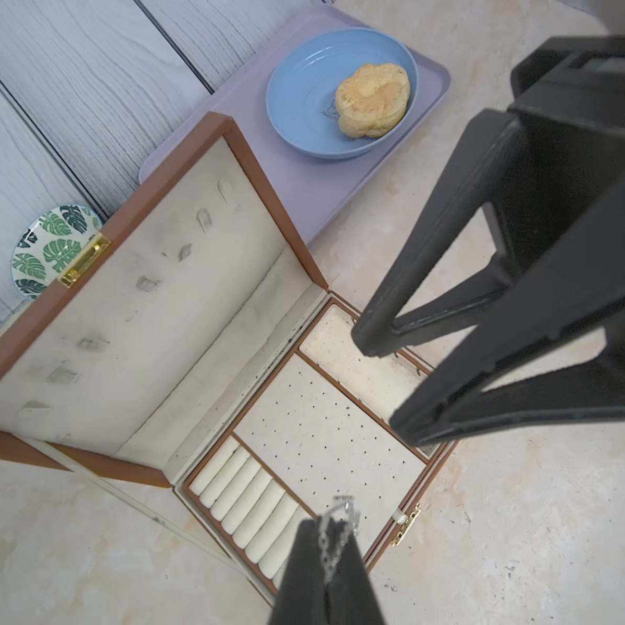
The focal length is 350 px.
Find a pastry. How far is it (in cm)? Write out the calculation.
Location: (373, 101)
Edges: (372, 63), (374, 137)
Apparent size = sqrt((374 - 372)^2 + (137 - 63)^2) = 74 px
True size: about 8.7 cm
Depth = focal length * true size / apparent size = 350 * 8.7 / 74 = 41.1 cm
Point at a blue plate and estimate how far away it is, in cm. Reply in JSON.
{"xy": [305, 108], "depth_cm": 48.3}
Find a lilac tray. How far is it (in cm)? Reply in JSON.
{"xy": [288, 179], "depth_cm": 45.6}
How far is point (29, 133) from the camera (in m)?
0.393
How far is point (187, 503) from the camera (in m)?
0.299
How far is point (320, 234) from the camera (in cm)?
42.7
